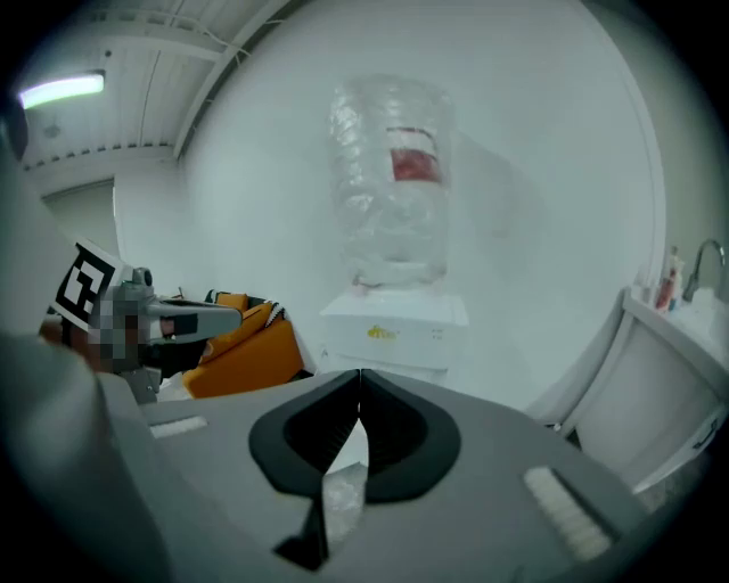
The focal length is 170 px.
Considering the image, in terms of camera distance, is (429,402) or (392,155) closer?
(429,402)

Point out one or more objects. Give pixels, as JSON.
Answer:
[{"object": "clear bottle", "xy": [392, 183]}]

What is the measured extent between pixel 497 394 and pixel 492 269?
563 mm

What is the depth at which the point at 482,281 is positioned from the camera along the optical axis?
19.69 inches

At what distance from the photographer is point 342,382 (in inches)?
3.60

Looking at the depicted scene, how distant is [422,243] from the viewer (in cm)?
37.2

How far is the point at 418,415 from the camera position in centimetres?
6.0

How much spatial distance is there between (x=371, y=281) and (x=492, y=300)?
42.2 cm

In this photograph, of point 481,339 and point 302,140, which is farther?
point 302,140

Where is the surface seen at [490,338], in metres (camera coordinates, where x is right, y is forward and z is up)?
(0.468, 0.532, -0.187)

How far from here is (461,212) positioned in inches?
18.58

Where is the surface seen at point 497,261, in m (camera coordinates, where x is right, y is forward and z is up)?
(0.429, 0.464, 0.084)

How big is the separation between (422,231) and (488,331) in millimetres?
460

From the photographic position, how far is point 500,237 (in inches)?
17.34

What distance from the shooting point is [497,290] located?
486 mm

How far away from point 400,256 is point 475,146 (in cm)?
45.2

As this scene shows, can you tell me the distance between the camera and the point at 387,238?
0.384 m
